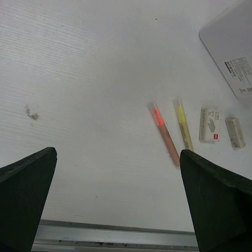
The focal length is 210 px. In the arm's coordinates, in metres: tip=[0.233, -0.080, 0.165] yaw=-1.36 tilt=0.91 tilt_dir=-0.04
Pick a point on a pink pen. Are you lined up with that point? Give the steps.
Pink pen: pixel (164, 134)
Spot straight below the gripper: (87, 139)
Error right in the picture ≈ 0.118 m
Error up in the picture ≈ 0.008 m
Picture right, in the arm's axes = (cos(yaw), sin(yaw)) = (cos(-1.36), sin(-1.36)) = (0.209, -0.978)
Picture up, in the arm's axes = (-sin(yaw), cos(yaw)) = (0.978, 0.209)
Move = error right × picture right + error up × picture up = 0.118 × (0.209, -0.978) + 0.008 × (0.978, 0.209) = (0.032, -0.114) m
New position = tip + move = (0.233, -0.080) + (0.032, -0.114) = (0.265, -0.194) m
Length of the move = √(0.032² + (-0.114)²) = 0.118 m
Lined up (within 0.02 m)? 0.118 ≥ 0.02, so no
